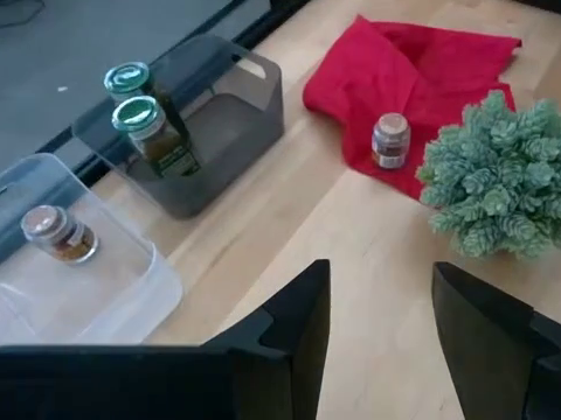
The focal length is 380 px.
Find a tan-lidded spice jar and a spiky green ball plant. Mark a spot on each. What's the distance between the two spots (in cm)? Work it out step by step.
Tan-lidded spice jar: pixel (390, 140), depth ≈ 39.9 cm
Spiky green ball plant: pixel (514, 175), depth ≈ 27.8 cm
Gap in the image plane ≈ 8.9 cm
Depth gap = 39.9 - 27.8 = 12.1 cm
Total distance = √(gap in the image plane² + depth gap²) = √(8.9² + 12.1²) = 15.0 cm
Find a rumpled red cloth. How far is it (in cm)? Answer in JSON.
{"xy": [410, 77], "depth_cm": 45.4}
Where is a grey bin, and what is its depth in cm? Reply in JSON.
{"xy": [231, 117], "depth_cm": 49.8}
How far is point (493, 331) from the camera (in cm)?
6.9
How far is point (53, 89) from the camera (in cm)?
185.3
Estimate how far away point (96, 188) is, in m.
0.448
